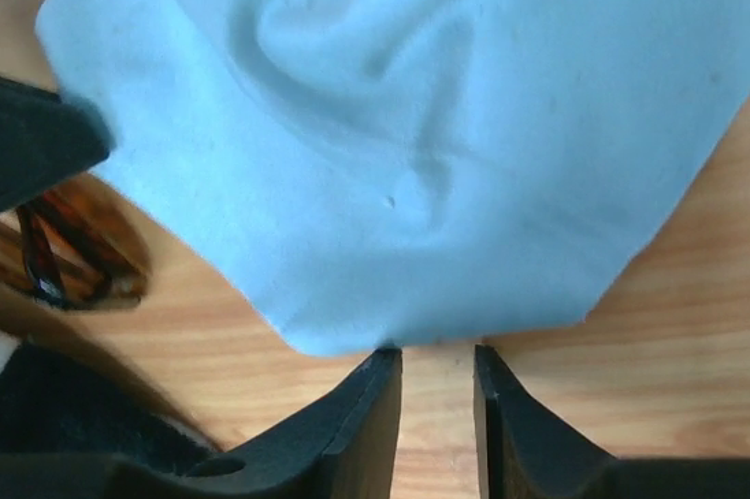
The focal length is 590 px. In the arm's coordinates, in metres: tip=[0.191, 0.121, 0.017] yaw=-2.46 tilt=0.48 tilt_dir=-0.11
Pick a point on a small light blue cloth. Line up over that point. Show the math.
Small light blue cloth: pixel (415, 134)
Going straight down, the gripper lands at: (446, 347)
Gap right in the image ≈ -0.003 m
Gap up in the image ≈ 0.058 m
Image right, in the arm's axes = (cos(yaw), sin(yaw)) = (cos(-2.46), sin(-2.46)) = (-0.777, -0.630)
Image up, in the arm's axes = (-sin(yaw), cos(yaw)) = (0.630, -0.777)
Move = gap right × image right + gap up × image up = -0.003 × (-0.777, -0.630) + 0.058 × (0.630, -0.777) = (0.039, -0.043) m
Target = tip + move = (0.191, 0.121) + (0.039, -0.043) = (0.230, 0.078) m
Distance to move = √(0.039² + (-0.043)²) = 0.058 m
Lined up before the move (within 0.02 m)? 0.058 ≥ 0.02, so no
